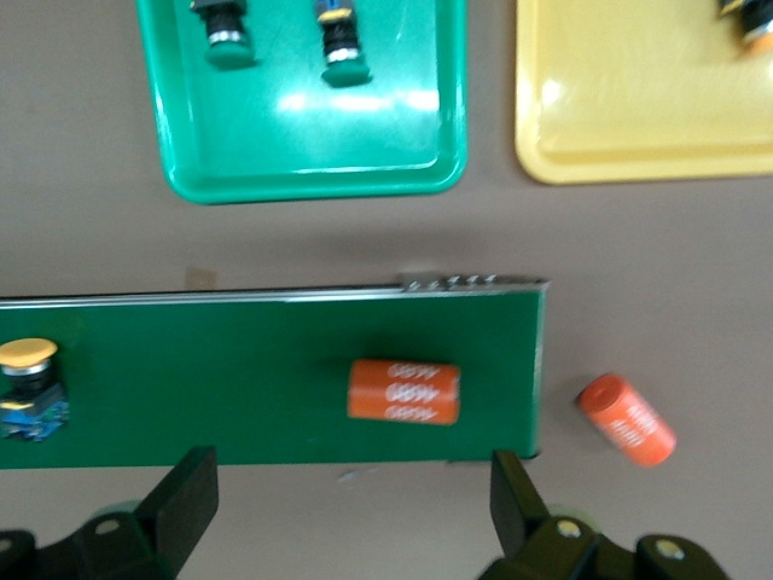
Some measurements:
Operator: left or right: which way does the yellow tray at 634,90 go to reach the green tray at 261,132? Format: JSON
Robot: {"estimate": "left"}
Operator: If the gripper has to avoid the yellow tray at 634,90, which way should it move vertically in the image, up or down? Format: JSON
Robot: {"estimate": "down"}
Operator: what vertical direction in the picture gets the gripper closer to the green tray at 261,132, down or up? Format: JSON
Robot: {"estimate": "up"}
